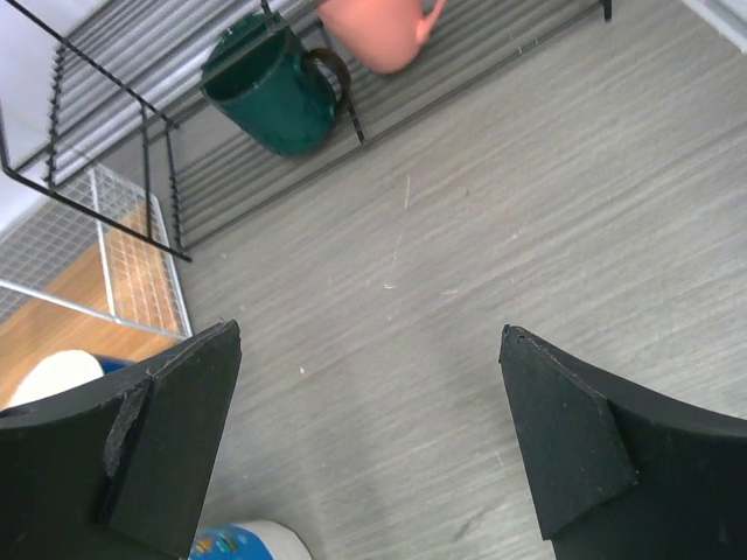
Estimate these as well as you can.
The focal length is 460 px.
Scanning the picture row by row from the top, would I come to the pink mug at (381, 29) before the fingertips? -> Yes.
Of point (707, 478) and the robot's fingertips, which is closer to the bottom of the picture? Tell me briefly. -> Point (707, 478) is nearer the bottom of the picture than the robot's fingertips.
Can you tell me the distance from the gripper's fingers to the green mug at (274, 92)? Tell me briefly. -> Approximately 26.3 centimetres.
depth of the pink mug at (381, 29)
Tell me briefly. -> Roughly 34.8 centimetres.
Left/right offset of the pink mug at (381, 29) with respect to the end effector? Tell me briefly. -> Probably 0.6 centimetres right.
